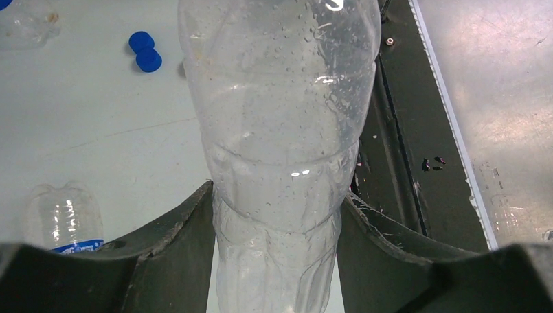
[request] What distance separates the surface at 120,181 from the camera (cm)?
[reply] 34.4 centimetres
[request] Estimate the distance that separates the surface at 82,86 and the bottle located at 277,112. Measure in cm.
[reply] 40.4 centimetres
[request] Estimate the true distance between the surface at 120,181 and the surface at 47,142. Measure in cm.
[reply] 11.3 centimetres
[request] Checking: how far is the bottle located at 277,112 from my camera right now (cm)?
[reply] 8.0 centimetres
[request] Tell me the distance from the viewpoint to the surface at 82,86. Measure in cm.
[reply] 38.6 centimetres
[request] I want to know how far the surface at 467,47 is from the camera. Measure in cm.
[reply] 36.3 centimetres
